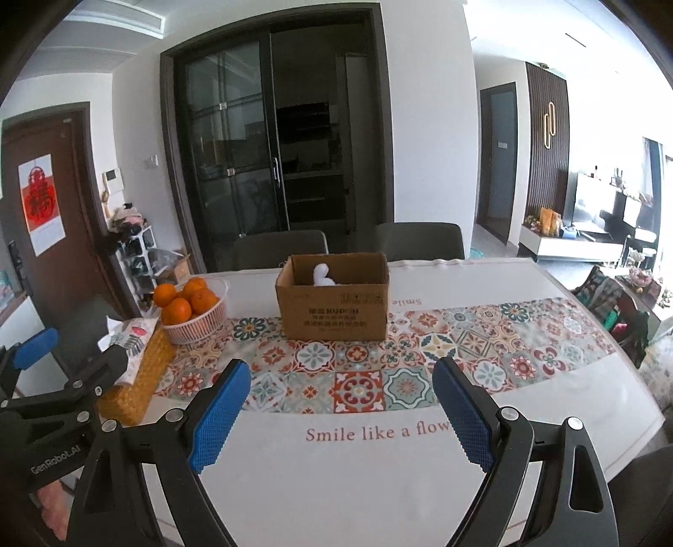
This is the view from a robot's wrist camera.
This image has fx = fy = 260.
- What's the range from the camera to the spot at (188, 161)? Tell me briefly.
- Maybe 151.9 centimetres.
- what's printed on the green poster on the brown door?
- the poster is white and red, not green; it has a red design
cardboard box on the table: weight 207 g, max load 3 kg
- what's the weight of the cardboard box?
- 207 g
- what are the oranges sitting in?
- a round basket on the table
- Which sits in front relative to the camera, the spot at (525, 371) or the floral cover at (134, 358)? Tell me briefly.
- The floral cover at (134, 358), by the look of it.
- Could you work out the distance between the spot at (188, 161) and the floral cover at (134, 358)? Tell me briefly.
- Close to 173.7 centimetres.
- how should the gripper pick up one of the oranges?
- gently, around its sides, without squeezing hard
- Could you tell me how far apart the spot at (526, 195) and the spot at (274, 473) really are? Tell me briefly.
- Straight line: 318.6 centimetres.
